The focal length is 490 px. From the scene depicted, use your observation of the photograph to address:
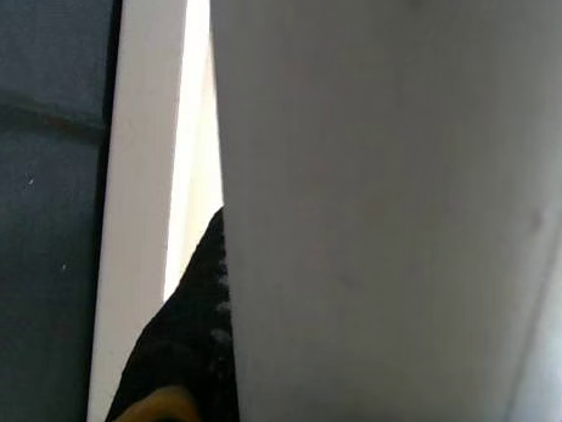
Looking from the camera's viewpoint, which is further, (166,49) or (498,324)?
(166,49)

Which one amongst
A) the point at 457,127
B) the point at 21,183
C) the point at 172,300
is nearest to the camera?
the point at 457,127

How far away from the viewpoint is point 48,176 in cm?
21.7

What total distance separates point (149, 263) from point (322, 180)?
23.4 cm

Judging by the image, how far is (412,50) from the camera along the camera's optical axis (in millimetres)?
45

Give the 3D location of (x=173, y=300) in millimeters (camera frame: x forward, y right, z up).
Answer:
(69, -14, -12)

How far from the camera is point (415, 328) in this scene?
0.174 feet

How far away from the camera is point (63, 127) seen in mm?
223

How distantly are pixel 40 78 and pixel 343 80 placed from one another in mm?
192

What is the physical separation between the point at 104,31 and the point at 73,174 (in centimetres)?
7.4

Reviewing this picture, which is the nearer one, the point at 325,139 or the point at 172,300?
the point at 325,139

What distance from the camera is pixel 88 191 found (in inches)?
9.85

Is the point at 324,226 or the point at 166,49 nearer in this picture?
the point at 324,226

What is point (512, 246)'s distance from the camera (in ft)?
0.16

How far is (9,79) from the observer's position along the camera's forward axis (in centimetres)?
18.6

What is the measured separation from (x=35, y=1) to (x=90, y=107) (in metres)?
0.06

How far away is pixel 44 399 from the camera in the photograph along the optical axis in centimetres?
23.9

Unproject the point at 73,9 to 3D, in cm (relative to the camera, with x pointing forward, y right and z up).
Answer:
(21.9, -9.2, 9.0)

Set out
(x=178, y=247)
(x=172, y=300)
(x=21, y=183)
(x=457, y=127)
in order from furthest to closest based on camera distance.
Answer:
(x=178, y=247) > (x=21, y=183) > (x=172, y=300) > (x=457, y=127)

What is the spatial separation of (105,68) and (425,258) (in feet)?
0.79

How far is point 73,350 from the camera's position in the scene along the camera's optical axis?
257 millimetres

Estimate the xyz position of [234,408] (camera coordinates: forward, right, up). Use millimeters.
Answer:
(62, -6, -24)
